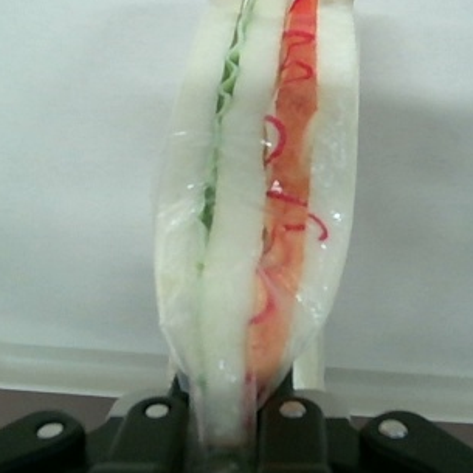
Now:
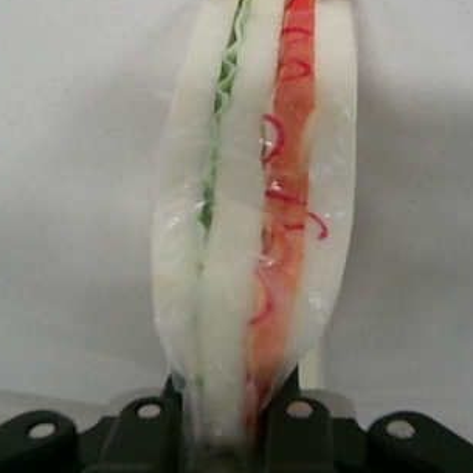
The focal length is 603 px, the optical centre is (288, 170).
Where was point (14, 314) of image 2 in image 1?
[121, 284]
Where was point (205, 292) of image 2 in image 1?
moved
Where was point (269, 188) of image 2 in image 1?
moved
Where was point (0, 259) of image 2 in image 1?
[108, 239]
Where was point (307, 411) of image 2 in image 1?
on the gripper
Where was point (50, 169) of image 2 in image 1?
[146, 161]
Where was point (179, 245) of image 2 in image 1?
moved
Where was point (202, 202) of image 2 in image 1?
moved
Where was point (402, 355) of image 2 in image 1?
[444, 292]
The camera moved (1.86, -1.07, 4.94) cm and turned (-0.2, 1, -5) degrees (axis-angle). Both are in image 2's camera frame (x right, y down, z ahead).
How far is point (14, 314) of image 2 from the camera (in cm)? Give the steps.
In image 1: (121, 284)
Lens distortion: small
Without the rotation = (121, 284) rotated by (0.2, -1, 5) degrees = (100, 267)
Parallax in x = 100 - 14 = 86 px
Pixels from centre = 100 - 288 = -188 px
Depth = (focal length · move right - pixels from centre · move ahead) / parallax = (603 · 1.86 - (-188) · 4.94) / 86 = (1121.58 - (-928.72)) / 86 = 2050.3 / 86 = 23.8 cm
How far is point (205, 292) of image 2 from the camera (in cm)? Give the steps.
In image 1: it moved, so can't triangulate
Depth ≈ 12.4 cm
